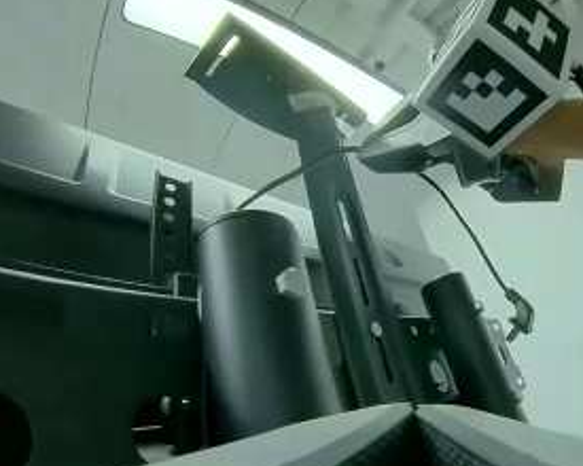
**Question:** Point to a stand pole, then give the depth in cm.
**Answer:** x=350, y=265, 24.4 cm

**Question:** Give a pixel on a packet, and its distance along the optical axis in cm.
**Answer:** not in view

